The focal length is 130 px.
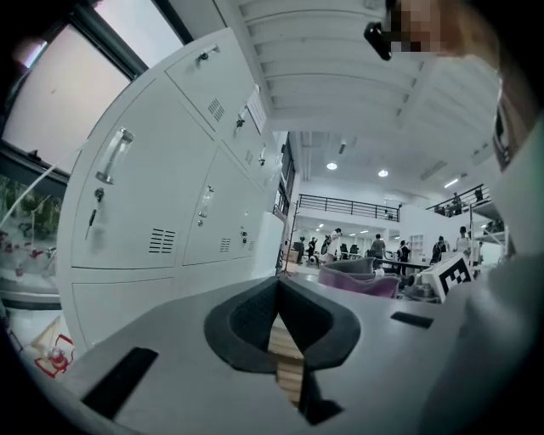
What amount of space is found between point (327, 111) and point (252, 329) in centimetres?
212.2

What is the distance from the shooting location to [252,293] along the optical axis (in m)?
0.076

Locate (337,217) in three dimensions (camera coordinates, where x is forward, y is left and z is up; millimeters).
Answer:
(4922, -2616, -35)

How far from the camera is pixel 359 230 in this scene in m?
4.784

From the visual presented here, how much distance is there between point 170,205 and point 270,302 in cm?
33.2

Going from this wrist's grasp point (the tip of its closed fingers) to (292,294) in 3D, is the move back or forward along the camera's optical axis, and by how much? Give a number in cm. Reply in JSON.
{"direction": "back", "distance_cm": 2.6}

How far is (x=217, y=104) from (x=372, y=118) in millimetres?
1968

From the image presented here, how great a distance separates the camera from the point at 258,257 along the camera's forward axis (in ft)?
3.033

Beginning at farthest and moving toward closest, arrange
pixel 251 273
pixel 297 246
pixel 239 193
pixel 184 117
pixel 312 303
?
pixel 297 246 → pixel 251 273 → pixel 239 193 → pixel 184 117 → pixel 312 303

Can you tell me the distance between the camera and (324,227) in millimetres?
4951

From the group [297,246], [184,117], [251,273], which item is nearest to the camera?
[184,117]

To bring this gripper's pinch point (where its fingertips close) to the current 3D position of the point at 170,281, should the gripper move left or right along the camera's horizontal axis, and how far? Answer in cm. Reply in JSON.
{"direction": "left", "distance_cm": 29.6}

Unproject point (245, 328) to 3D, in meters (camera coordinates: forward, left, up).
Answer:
(0.063, 0.017, -0.068)

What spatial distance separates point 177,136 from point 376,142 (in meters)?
5.395

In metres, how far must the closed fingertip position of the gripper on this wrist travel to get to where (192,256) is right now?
0.373

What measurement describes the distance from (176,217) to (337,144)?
528.0 cm

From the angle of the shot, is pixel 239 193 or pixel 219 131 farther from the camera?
pixel 239 193

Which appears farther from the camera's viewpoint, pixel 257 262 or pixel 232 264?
pixel 257 262

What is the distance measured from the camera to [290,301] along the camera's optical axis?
86mm

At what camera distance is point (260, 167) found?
2.509ft

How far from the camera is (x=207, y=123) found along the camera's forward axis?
12.89 inches

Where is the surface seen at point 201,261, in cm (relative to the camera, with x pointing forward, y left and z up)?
(39.9, 25.2, -15.4)

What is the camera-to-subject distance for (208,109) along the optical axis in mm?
311

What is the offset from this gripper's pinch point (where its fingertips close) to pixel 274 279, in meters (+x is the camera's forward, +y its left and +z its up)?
(-0.011, 0.008, 0.003)

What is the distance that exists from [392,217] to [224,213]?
6.788 metres

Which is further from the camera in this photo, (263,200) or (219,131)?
(263,200)

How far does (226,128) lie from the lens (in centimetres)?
41.3
